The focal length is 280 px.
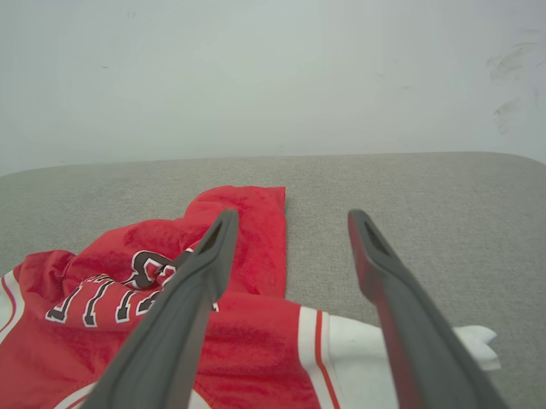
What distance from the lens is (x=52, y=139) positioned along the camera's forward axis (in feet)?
2.532

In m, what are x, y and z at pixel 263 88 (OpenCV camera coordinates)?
(-0.022, -0.251, 0.602)

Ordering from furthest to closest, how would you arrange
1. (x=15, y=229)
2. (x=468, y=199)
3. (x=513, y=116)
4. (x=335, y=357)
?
(x=513, y=116) > (x=15, y=229) > (x=468, y=199) > (x=335, y=357)

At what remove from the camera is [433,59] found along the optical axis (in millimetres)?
515

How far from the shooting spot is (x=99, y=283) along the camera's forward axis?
245 millimetres

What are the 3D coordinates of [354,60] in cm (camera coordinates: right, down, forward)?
(16.1, -28.9, 54.3)

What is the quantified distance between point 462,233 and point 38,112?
96.2cm

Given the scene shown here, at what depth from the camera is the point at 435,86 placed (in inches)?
21.25

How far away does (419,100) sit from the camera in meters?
0.560

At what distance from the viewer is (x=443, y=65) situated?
517mm

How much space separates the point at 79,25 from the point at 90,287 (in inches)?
24.80

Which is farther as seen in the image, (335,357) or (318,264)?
(318,264)

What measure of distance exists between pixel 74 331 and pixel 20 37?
74.7 cm

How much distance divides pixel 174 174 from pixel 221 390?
14.37 inches

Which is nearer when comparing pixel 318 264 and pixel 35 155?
pixel 318 264

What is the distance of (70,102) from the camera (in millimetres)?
698

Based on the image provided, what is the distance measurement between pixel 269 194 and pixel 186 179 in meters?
0.179

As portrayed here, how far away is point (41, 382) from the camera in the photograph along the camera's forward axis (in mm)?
214

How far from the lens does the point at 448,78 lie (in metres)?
0.528

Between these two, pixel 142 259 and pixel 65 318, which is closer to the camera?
pixel 65 318

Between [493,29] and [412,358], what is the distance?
2.170 ft

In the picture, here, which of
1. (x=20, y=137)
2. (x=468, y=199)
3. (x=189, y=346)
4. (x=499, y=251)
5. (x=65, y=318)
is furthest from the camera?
(x=20, y=137)

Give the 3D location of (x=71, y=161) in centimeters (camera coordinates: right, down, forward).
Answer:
(-56.5, -12.2, 80.3)
